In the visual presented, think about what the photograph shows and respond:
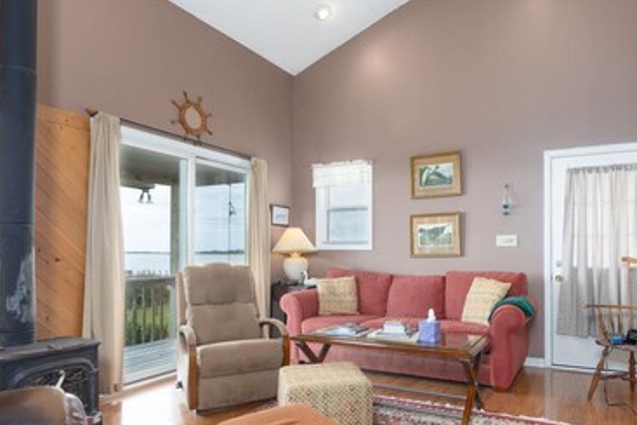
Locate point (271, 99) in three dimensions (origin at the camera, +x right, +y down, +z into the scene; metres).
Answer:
(-0.48, -1.28, 5.22)

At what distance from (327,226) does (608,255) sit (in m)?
3.01

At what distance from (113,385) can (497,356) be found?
2917 mm

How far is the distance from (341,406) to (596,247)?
9.21ft

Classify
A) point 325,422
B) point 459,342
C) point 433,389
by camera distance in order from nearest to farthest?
1. point 325,422
2. point 459,342
3. point 433,389

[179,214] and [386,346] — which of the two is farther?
[179,214]

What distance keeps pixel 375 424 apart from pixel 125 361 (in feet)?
7.68

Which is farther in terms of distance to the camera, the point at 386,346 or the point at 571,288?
the point at 571,288

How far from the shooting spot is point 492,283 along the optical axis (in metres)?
3.60

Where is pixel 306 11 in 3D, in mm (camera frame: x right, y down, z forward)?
(-60, -2021, 4605)

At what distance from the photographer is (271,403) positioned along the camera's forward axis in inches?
118

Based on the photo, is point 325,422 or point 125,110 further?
point 125,110

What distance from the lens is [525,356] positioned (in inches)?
140

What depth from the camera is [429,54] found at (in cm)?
461

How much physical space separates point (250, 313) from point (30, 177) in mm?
1667

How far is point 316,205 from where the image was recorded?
524cm

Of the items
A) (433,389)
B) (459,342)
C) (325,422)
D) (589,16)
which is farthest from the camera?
(589,16)

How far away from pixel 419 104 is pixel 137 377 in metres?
3.77

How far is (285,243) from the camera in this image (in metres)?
4.82

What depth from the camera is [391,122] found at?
4.81m

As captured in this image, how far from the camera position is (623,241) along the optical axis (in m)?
3.35

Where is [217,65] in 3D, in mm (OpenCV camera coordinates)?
(-929, -1425, 4557)

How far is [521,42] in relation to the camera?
407cm
